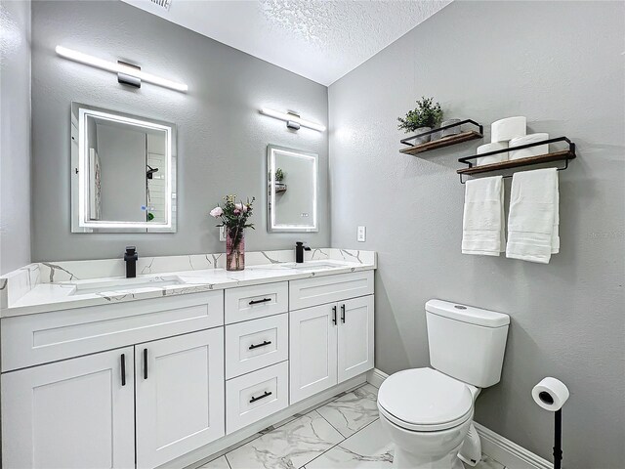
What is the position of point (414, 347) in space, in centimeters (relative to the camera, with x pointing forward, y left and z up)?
(190, -67, -74)

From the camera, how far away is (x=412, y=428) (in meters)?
1.12

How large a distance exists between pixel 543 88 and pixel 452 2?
80cm

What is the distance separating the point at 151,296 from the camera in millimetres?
1240

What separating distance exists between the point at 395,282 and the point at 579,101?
1.33 metres

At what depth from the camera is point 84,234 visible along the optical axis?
5.14 feet

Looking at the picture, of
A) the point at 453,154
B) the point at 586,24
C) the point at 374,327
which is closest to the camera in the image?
the point at 586,24

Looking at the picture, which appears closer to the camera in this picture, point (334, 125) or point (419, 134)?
point (419, 134)

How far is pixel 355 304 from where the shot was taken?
2047 mm

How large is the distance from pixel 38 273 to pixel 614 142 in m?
2.61

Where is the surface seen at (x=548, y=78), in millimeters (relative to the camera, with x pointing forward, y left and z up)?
(1304, -1070, 707)

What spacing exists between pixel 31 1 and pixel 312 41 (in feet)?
5.06

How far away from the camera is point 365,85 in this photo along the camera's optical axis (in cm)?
224

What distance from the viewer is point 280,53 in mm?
2146

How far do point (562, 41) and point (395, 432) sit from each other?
71.4 inches

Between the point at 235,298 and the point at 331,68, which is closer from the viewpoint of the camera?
the point at 235,298

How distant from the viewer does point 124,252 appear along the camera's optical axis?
5.48 feet

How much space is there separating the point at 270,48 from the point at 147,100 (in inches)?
37.2

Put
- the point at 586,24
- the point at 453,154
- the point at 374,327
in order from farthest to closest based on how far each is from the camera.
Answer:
the point at 374,327 > the point at 453,154 > the point at 586,24

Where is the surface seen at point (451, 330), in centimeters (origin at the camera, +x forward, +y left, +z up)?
(151, -73, -51)

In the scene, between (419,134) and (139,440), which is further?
(419,134)

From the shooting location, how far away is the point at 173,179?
6.00ft

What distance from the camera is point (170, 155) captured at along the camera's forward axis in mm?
1823
